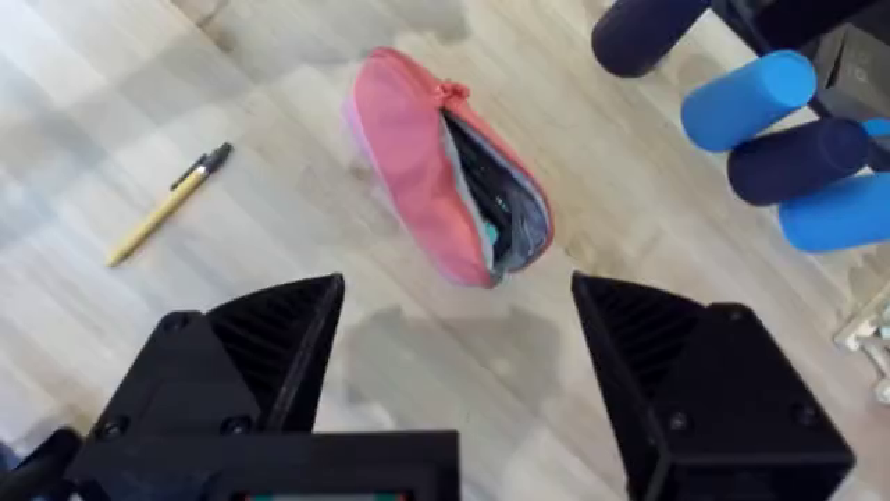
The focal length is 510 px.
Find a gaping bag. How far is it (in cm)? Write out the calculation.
Pixel: (417, 167)
Opposite edges: (362, 63), (522, 269)
Size in the image = √((522 - 362)² + (269 - 63)²) = 261 px
Actual size ≈ 22.8 cm
Distance = focal length × actual size / size in the image = 510 × 22.8 / 261 = 44.6 cm
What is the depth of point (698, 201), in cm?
52.7
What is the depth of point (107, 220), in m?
0.444
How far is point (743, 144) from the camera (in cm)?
52.4
